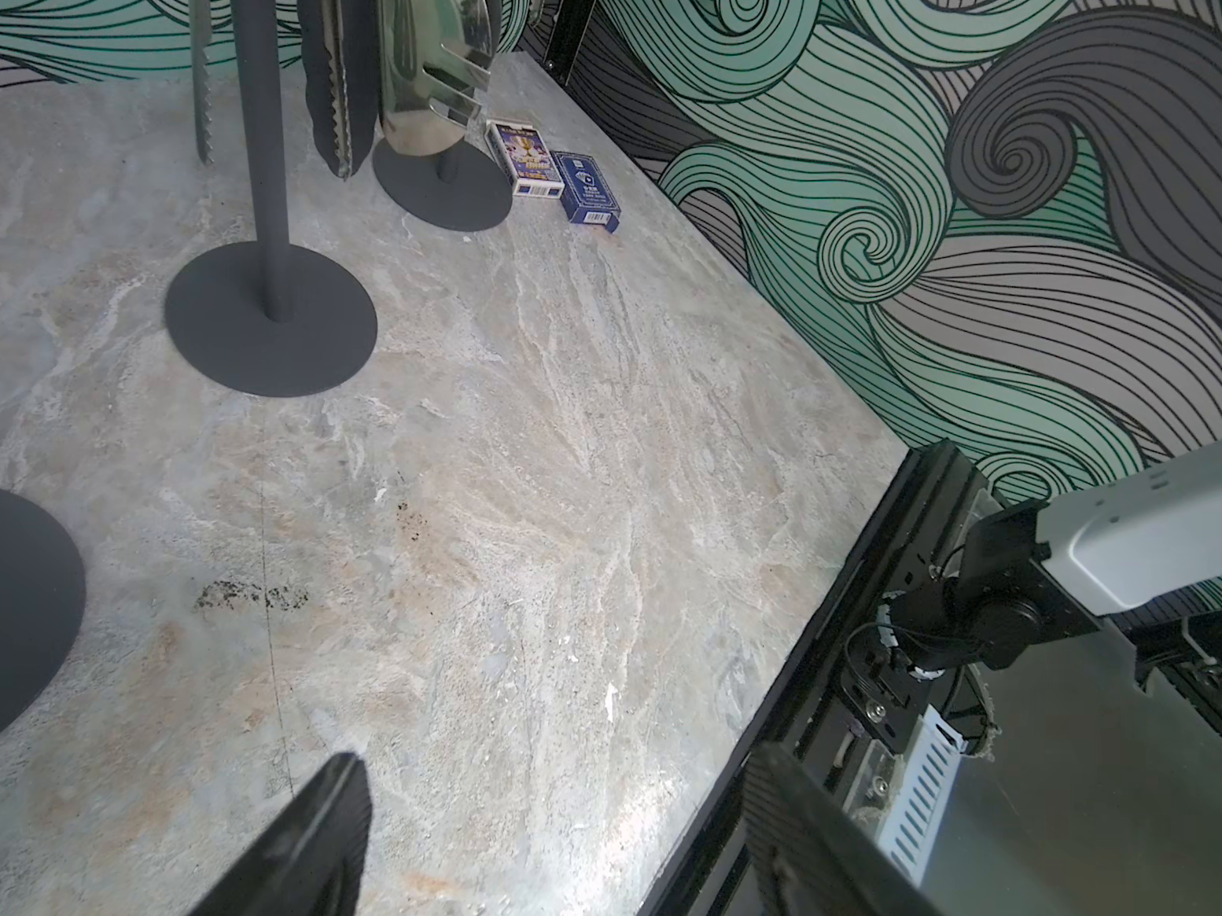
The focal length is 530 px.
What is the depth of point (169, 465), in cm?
32.7
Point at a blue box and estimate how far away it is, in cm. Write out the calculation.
Pixel: (590, 205)
Edges: (563, 151), (600, 225)
Span in pixels = sqrt((600 - 563)^2 + (225 - 151)^2) = 83 px
Actual span ≈ 10.1 cm
Distance = focal length * actual span / span in pixels = 530 * 10.1 / 83 = 64.5 cm
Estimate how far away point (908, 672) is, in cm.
45.1
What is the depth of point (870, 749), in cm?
41.2
